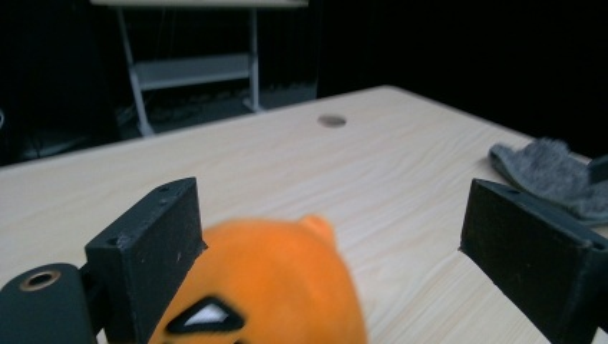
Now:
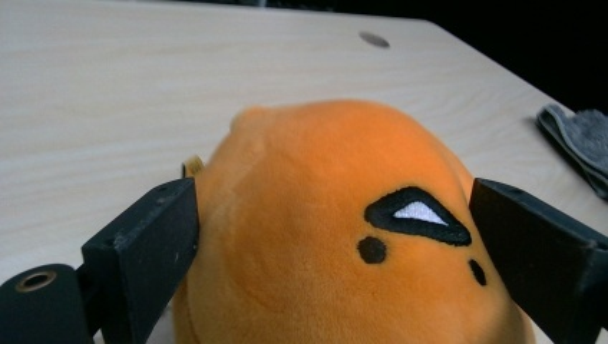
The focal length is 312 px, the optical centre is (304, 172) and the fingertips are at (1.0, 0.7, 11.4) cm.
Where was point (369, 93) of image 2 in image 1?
[323, 175]
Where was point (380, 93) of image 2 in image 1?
[334, 172]
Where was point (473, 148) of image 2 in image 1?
[424, 204]
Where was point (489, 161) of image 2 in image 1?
[440, 213]
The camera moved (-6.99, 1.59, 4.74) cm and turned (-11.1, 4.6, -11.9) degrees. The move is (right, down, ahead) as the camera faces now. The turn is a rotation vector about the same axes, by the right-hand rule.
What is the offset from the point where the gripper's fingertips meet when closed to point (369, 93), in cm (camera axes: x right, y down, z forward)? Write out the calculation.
In image 1: (323, 175)
Lens distortion: small
Corrected for the turn = (323, 175) rotated by (11.1, -4.6, 11.9) degrees = (303, 116)
Parallax in x = 303 - 369 = -66 px
Pixels from centre = 303 - 304 = -1 px
Depth = (focal length * move right - pixels from centre * move ahead) / parallax = (312 * (-6.99) - (-1) * 4.74) / (-66) = (-2180.88 - (-4.74)) / (-66) = -2176.14 / (-66) = 33.0 cm
Right of the camera = (x - centre x) * depth / focal length = (369 - 304) * 33.0 / 312 = 6.9 cm
Down from the camera = (y - centre y) * depth / focal length = (93 - 172) * 33.0 / 312 = -8.4 cm
Offset = (right, down, depth) - fingertips = (6.9, -8.4, 33.0) - (1.0, 0.7, 11.4) = (5.9, -9.1, 21.6) cm
Is that point where the fingertips would close? no
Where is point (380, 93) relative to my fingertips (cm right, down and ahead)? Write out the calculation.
In image 1: (334, 172)
Lens distortion: small
Corrected for the turn = (334, 172) rotated by (11.1, -4.6, 11.9) degrees = (315, 115)
Parallax in x = 315 - 380 = -65 px
Pixels from centre = 315 - 304 = 11 px
Depth = (focal length * move right - pixels from centre * move ahead) / parallax = (312 * (-6.99) - 11 * 4.74) / (-65) = (-2180.88 - 52.14) / (-65) = -2233.02 / (-65) = 34.4 cm
Right of the camera = (x - centre x) * depth / focal length = (380 - 304) * 34.4 / 312 = 8.4 cm
Down from the camera = (y - centre y) * depth / focal length = (93 - 172) * 34.4 / 312 = -8.7 cm
Offset = (right, down, depth) - fingertips = (8.4, -8.7, 34.4) - (1.0, 0.7, 11.4) = (7.4, -9.4, 23.0) cm
Is that point where the fingertips would close? no
